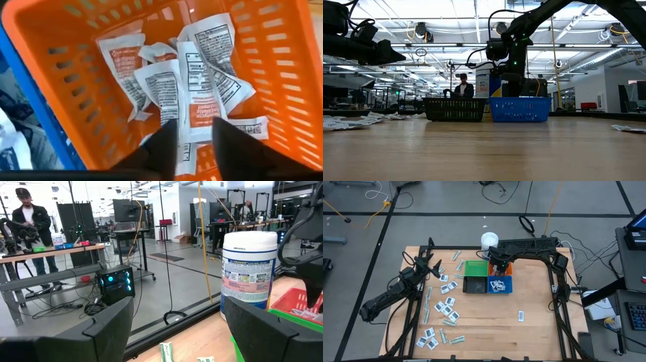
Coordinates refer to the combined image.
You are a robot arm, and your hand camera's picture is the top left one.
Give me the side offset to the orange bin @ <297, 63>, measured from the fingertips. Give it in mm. Right 47 millimetres
